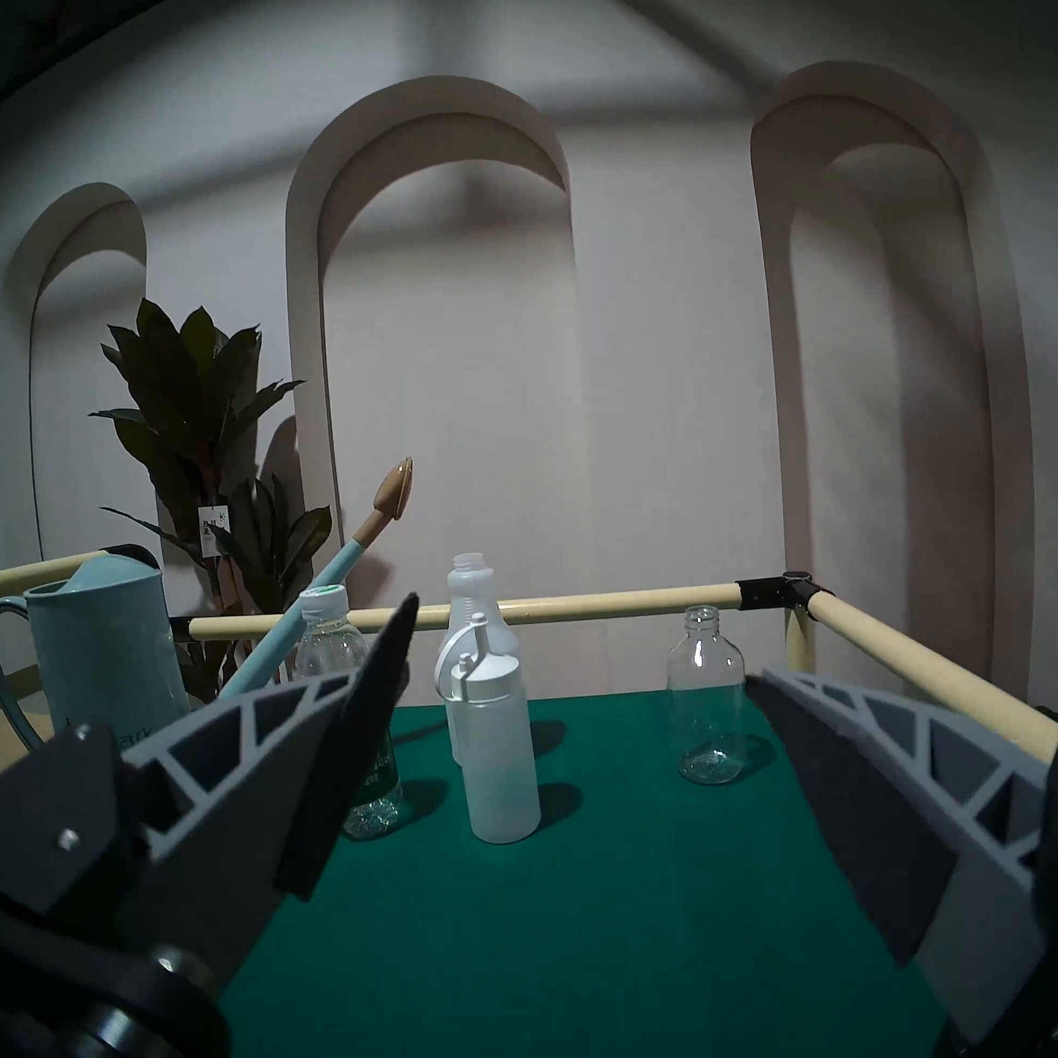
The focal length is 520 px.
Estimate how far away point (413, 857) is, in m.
0.34
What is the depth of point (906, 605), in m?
1.59
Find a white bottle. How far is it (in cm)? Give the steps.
Position in the image: (487, 704)
Opposite edges: (456, 736), (528, 718)
Span in the image = sqrt((528 - 456)^2 + (736 - 718)^2) = 74 px
Real span: about 5.0 cm
Distance = focal length * real span / span in the image = 520 * 5.0 / 74 = 35.1 cm
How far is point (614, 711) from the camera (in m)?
0.55
